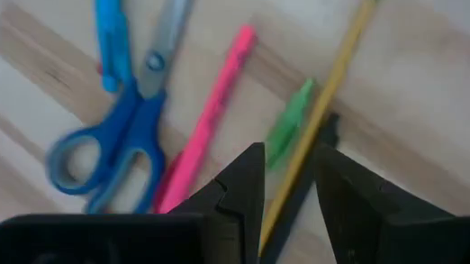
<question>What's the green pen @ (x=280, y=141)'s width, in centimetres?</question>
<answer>1.3 centimetres</answer>
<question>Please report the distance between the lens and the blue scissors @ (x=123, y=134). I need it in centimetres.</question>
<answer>18.3 centimetres</answer>
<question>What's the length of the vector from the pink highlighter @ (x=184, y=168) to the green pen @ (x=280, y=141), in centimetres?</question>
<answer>6.1 centimetres</answer>
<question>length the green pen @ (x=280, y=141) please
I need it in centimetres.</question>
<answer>5.7 centimetres</answer>
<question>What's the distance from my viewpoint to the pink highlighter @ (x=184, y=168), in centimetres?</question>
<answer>17.7 centimetres</answer>
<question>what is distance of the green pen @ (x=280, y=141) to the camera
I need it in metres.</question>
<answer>0.171 metres</answer>
